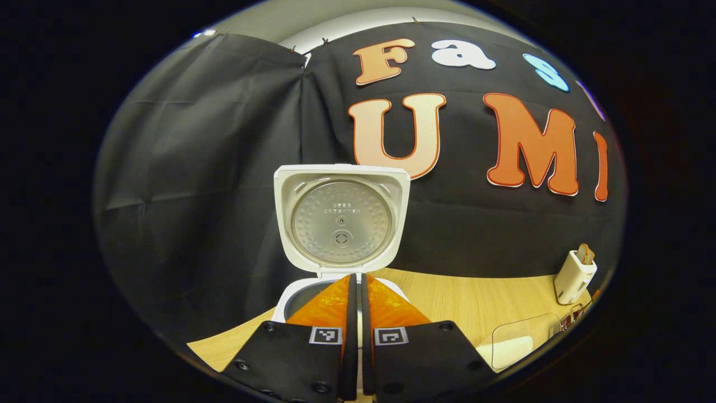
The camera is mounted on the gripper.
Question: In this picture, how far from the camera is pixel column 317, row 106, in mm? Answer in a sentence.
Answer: The camera is 684 mm from pixel column 317, row 106.

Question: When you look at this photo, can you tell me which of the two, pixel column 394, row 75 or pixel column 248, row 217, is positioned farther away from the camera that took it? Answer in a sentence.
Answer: Pixel column 248, row 217, it's more distant.

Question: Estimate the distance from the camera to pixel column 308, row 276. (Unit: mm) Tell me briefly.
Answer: Roughly 756 mm from the viewpoint.

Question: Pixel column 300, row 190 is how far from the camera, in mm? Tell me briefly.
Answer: 294 mm, roughly.

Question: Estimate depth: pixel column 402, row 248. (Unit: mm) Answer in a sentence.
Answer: It's about 568 mm away.

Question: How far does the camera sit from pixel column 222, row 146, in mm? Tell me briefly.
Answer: About 459 mm.

